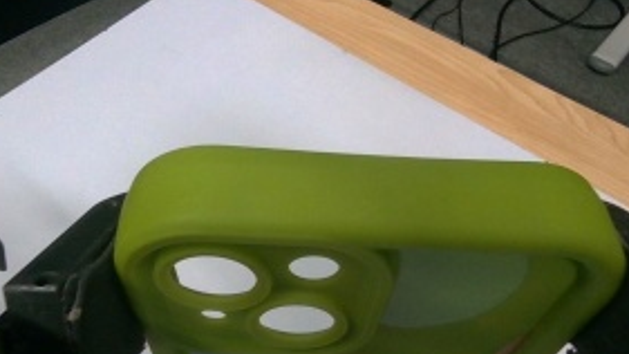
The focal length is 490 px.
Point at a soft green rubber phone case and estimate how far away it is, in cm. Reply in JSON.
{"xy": [361, 290], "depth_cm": 7.5}
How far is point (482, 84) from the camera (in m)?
0.45
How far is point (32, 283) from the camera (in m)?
0.06
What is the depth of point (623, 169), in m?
0.40
